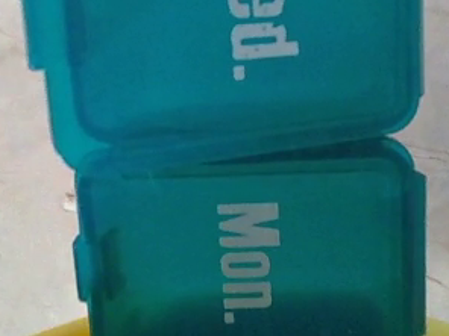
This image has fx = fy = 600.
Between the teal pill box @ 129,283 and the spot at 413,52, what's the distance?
approximately 41 millimetres
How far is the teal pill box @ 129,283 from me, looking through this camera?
approximately 70 millimetres
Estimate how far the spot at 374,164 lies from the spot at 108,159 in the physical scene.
approximately 29 millimetres
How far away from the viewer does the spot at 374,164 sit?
approximately 64 millimetres
